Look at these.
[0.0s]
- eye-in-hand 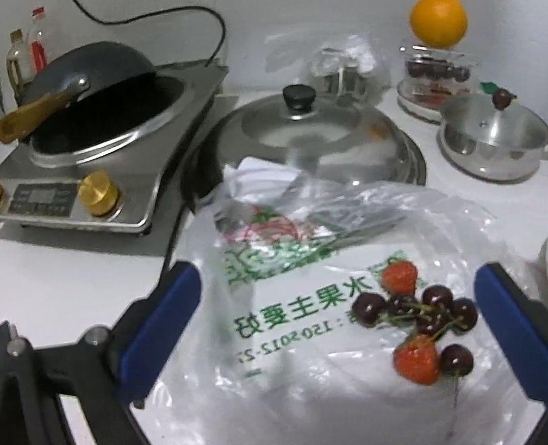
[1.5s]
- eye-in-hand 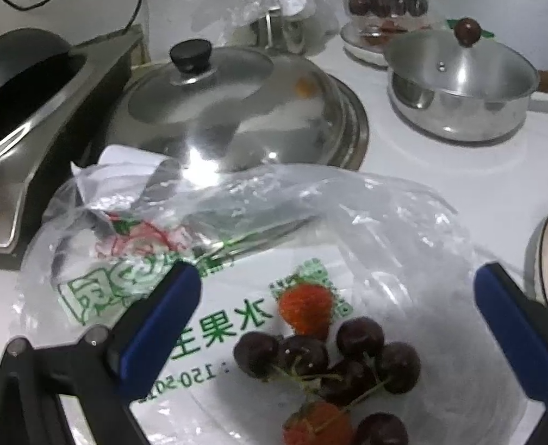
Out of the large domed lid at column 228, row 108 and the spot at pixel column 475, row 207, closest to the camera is the spot at pixel column 475, row 207.
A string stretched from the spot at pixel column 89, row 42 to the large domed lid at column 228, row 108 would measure 0.464 meters.
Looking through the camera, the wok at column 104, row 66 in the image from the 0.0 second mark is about 0.437 meters away.
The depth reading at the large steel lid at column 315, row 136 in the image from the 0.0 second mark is 0.368 meters.
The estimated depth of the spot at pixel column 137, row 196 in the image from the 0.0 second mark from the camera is 0.306 meters.
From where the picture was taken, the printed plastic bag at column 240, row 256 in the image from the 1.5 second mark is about 0.247 meters away.
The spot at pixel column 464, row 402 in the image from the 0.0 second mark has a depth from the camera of 0.195 meters.
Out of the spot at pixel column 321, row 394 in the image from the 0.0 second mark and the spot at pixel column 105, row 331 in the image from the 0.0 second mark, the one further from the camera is the spot at pixel column 321, row 394 in the image from the 0.0 second mark.
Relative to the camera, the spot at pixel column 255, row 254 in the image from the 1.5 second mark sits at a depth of 0.246 meters.
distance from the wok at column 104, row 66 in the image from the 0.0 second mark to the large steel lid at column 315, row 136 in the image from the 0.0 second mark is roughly 0.360 meters
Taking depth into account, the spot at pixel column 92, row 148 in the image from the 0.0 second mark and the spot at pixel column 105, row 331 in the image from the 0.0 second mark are 0.339 meters apart.
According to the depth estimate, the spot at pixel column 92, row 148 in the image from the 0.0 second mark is 0.350 meters from the camera.
